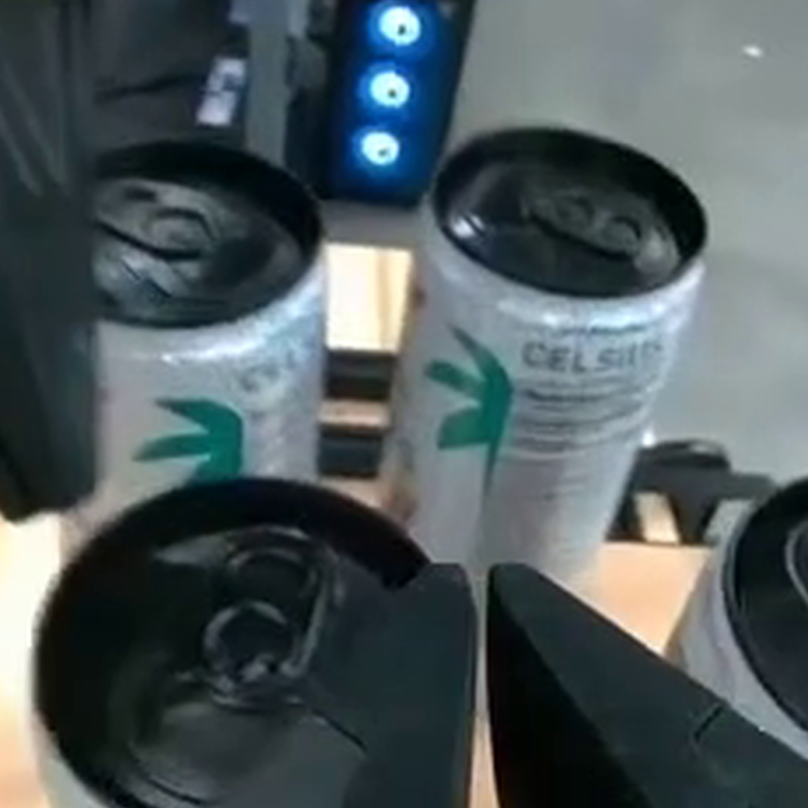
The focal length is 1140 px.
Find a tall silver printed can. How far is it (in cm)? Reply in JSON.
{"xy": [561, 257], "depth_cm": 20.9}
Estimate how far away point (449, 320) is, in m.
0.214
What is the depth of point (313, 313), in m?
0.203
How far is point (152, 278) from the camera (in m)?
0.195
